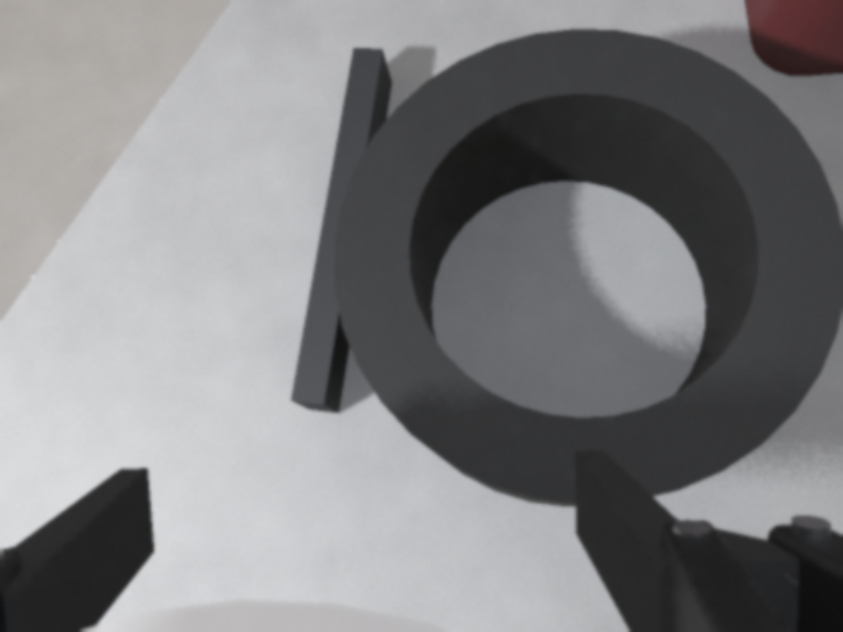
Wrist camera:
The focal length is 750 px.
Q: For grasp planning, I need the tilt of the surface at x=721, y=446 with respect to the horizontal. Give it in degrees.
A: 0 deg.
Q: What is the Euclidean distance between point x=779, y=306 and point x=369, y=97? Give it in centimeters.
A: 12.4 centimetres.
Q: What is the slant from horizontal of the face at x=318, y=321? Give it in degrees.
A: 0 deg.
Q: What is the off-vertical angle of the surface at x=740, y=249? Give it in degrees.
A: 0 deg.
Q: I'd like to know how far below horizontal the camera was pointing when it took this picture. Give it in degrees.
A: 73 deg.
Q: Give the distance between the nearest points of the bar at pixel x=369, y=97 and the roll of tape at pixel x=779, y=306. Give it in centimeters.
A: 0.5 centimetres.
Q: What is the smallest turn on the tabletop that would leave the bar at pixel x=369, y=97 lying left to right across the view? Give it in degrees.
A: 82 deg.
